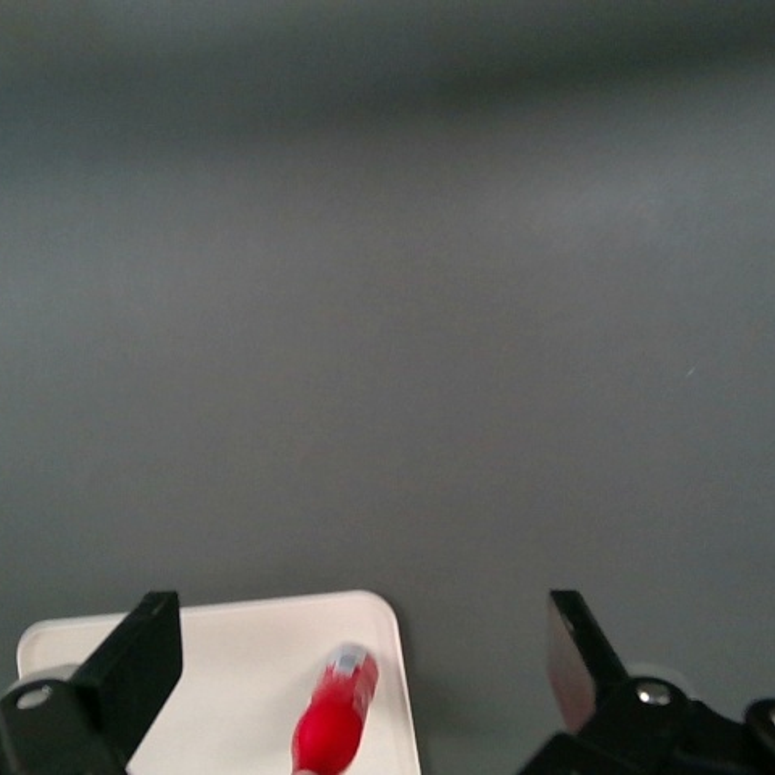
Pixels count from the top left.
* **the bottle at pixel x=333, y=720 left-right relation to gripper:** left
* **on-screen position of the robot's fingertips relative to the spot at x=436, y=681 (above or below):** above
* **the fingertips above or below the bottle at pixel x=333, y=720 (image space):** above
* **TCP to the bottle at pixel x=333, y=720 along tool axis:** 11.6 in
